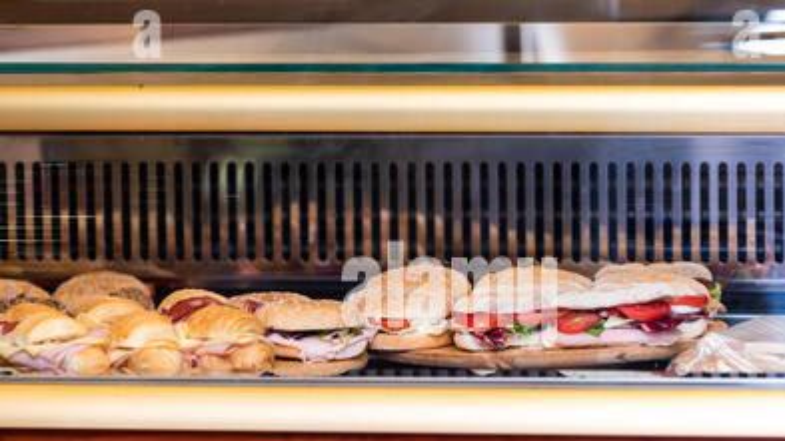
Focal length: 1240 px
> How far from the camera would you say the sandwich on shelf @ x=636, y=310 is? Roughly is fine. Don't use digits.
one hundred twenty-eight centimetres
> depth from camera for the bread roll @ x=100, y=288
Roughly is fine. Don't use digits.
one hundred thirty-six centimetres
